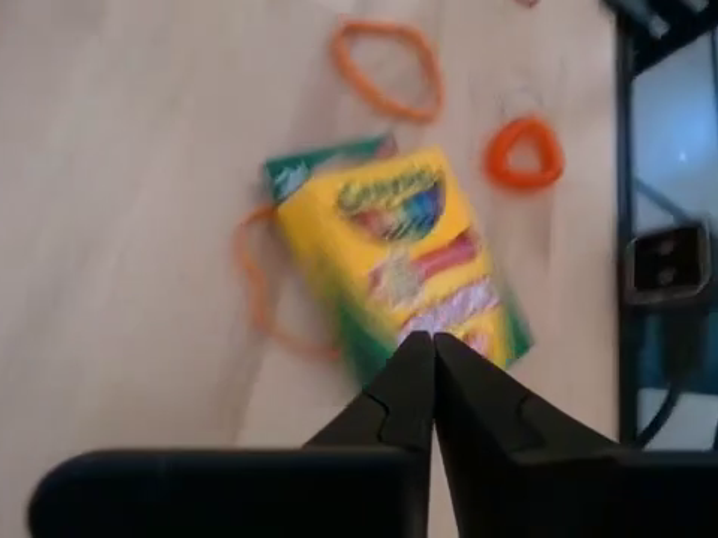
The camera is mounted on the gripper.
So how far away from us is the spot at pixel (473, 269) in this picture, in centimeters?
19.8 centimeters
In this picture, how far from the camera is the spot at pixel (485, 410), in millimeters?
68 millimeters
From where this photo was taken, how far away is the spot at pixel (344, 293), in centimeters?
17.3 centimeters
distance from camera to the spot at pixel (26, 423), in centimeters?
14.2 centimeters
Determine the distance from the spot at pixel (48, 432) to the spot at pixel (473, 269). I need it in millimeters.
154 millimeters
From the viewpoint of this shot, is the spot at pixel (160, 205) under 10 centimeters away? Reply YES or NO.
NO
